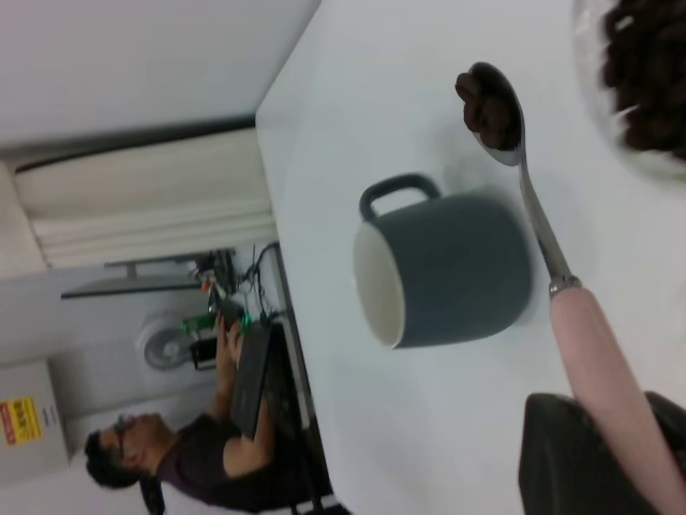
**Question:** What's the minimum gripper opening that fits around the grey cup at 442,262 (inches)?
**Answer:** approx. 4.1 in

**Question:** Which one's nearer, the handle at 604,383 or the grey cup at 442,262?
**Answer:** the handle

